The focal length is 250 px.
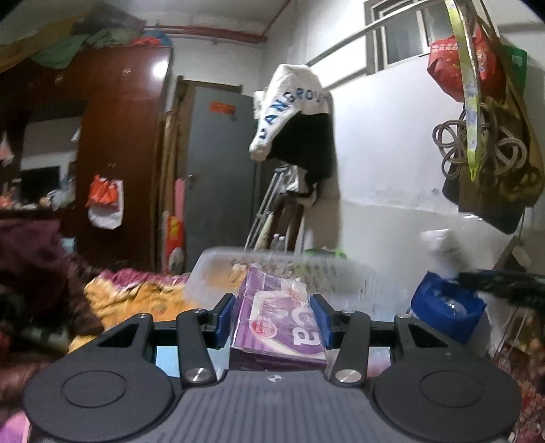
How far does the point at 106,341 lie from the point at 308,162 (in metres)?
1.299

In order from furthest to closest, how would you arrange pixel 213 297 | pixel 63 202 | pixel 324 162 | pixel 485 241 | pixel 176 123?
1. pixel 176 123
2. pixel 63 202
3. pixel 324 162
4. pixel 485 241
5. pixel 213 297

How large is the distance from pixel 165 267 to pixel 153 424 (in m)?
2.509

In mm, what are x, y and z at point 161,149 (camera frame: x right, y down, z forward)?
(-1086, -910, 2205)

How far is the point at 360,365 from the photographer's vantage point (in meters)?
0.063

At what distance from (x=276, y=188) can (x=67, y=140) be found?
2.327 m

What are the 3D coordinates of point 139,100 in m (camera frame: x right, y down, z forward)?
(-1.181, -1.264, 1.770)

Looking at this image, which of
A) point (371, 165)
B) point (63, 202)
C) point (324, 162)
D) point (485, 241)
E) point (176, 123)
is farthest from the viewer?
point (176, 123)

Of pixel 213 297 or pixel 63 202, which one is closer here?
pixel 213 297

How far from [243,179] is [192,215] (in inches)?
25.96

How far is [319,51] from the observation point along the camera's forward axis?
4.477 ft

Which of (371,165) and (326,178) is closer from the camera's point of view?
(371,165)

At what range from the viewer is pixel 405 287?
877 millimetres

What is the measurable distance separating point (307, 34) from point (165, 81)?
136.7cm

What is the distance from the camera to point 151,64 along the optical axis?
1.710m

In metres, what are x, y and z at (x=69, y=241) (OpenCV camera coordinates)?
(-1.786, -0.004, 1.715)

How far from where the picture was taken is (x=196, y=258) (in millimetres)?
2594

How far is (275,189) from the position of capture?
184.9 cm

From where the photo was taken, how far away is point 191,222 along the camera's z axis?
8.257ft

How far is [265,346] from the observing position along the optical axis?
0.093 m

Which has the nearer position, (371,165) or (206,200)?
(371,165)

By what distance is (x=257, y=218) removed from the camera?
199.0 cm

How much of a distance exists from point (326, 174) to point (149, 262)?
1.724m
